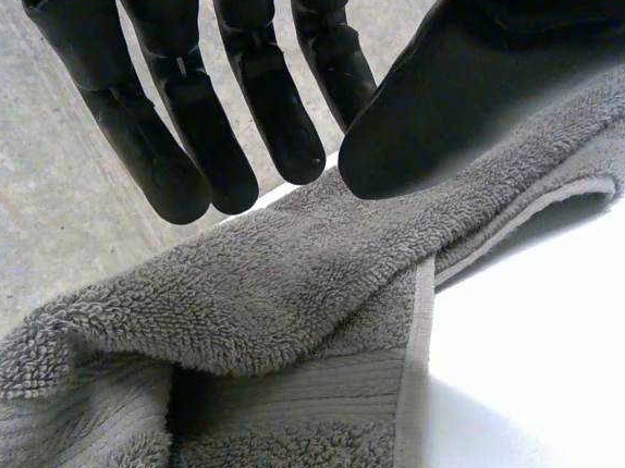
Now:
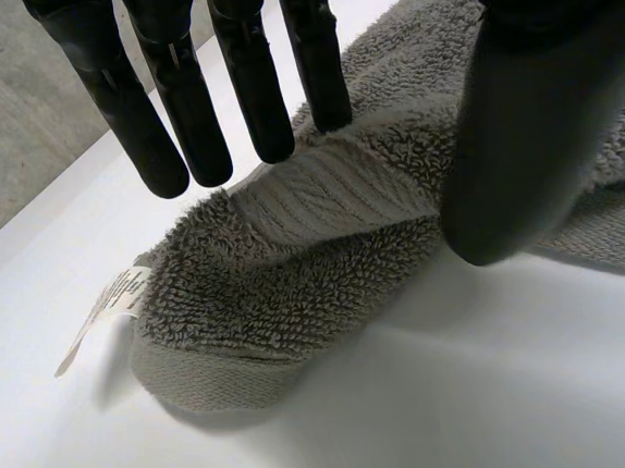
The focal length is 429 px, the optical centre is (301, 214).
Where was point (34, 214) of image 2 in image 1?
hidden
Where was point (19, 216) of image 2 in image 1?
hidden
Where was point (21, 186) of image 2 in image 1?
[103, 273]
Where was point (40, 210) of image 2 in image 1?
hidden
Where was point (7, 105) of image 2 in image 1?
[117, 188]
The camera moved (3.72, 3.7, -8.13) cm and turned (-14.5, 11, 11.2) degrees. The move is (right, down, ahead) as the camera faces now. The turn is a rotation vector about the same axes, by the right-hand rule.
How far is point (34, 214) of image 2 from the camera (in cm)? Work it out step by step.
In image 1: hidden, so can't triangulate
Depth by eye ≈ 46.9 cm
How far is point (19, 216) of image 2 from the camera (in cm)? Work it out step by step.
In image 1: hidden, so can't triangulate
Depth by eye ≈ 50.6 cm
